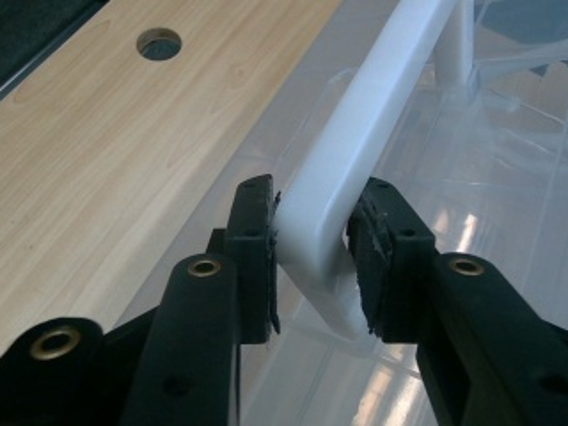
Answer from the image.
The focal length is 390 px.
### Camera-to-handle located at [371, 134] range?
About 10.6 cm from the camera.

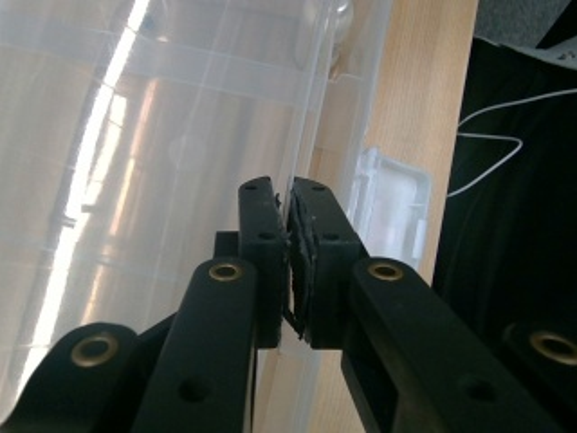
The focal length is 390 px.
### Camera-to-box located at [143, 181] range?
About 20.6 cm from the camera.

